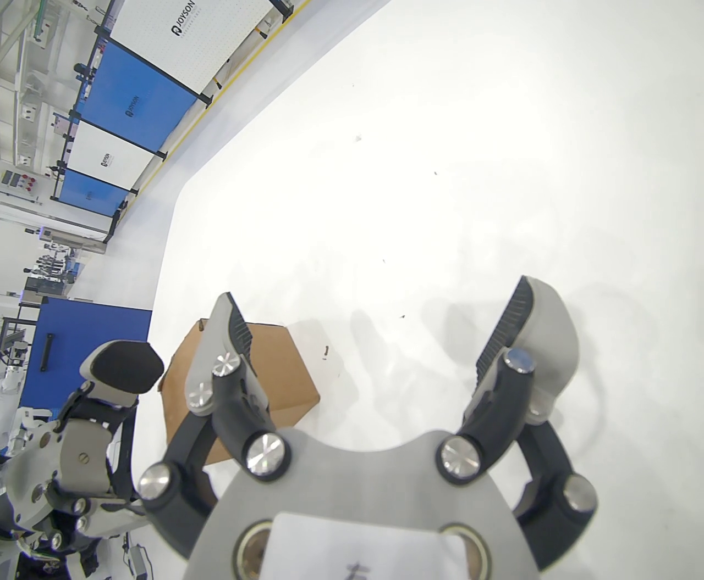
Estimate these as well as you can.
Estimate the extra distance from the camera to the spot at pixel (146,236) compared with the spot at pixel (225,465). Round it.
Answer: 295 cm
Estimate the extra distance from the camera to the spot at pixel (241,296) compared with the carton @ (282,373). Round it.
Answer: 12 cm
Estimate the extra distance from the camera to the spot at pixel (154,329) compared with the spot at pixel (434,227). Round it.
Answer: 29 cm
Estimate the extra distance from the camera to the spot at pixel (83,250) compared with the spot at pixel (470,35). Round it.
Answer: 398 cm
